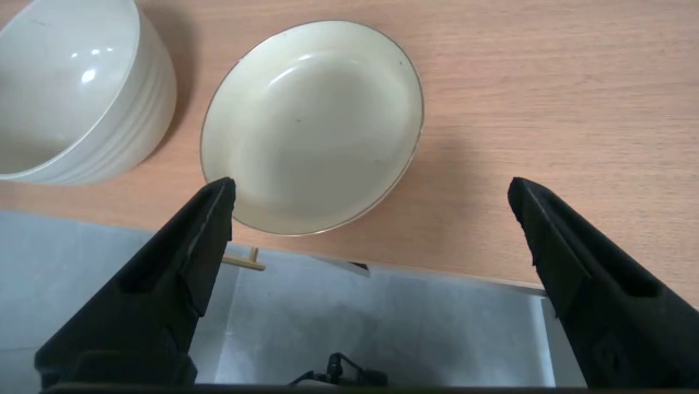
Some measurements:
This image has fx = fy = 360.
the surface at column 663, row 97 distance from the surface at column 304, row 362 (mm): 965
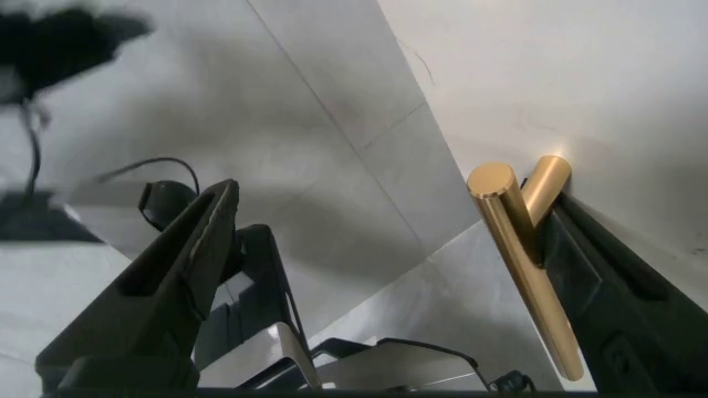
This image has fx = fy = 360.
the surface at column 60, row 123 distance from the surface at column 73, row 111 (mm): 32
